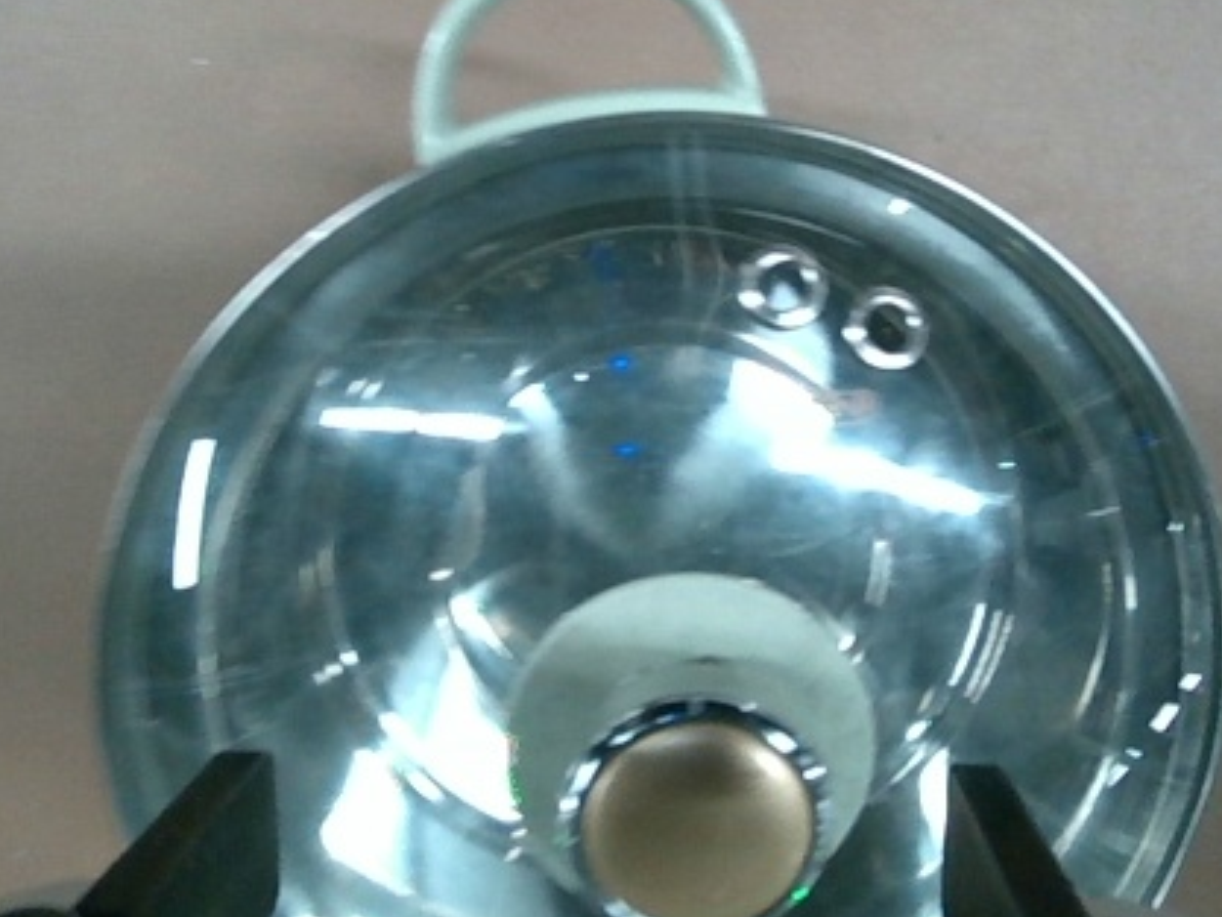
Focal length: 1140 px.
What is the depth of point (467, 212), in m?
0.226
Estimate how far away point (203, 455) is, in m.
0.229
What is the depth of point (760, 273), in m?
0.247
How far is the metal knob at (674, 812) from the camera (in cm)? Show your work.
Physical span: about 3.9 cm
Endpoints: (598, 774), (800, 875)
Span in the image = sqrt((800 - 598)^2 + (875 - 774)^2) = 226 px
Distance = focal length * physical span / span in the image = 1140 * 3.9 / 226 = 19.7 cm
